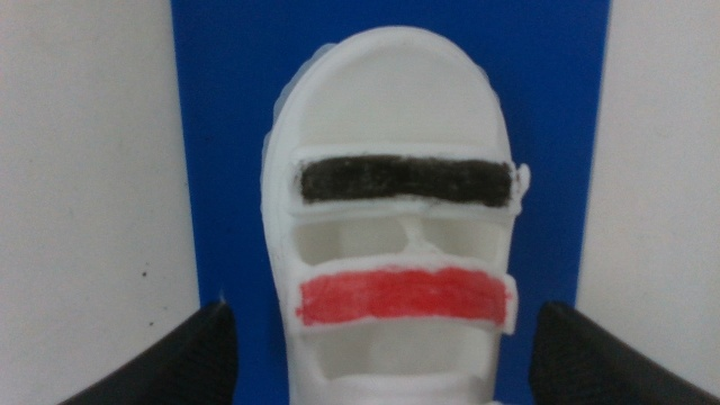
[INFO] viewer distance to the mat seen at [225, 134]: 12.5 cm.
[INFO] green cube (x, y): Not in this picture.
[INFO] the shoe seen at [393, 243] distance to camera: 10.6 cm.
